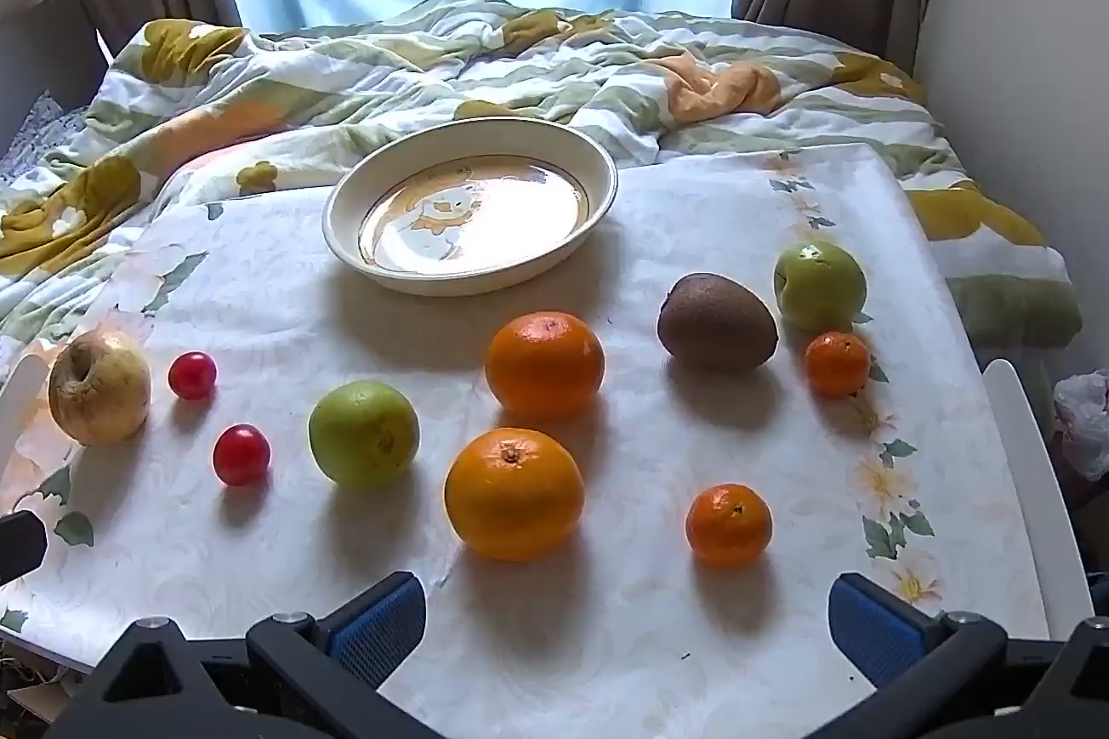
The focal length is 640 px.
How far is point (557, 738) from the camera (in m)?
0.228
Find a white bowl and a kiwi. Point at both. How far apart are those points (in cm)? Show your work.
White bowl: at (526, 214), depth: about 41.0 cm
Kiwi: at (714, 326), depth: about 31.9 cm
Gap across the image: about 14.6 cm
Depth gap = 41.0 - 31.9 = 9.1 cm
Straight-line distance = sqrt(gap across the image^2 + depth gap^2) = sqrt(14.6^2 + 9.1^2) = 17.2 cm
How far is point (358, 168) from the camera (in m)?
0.406
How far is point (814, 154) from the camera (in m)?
0.472
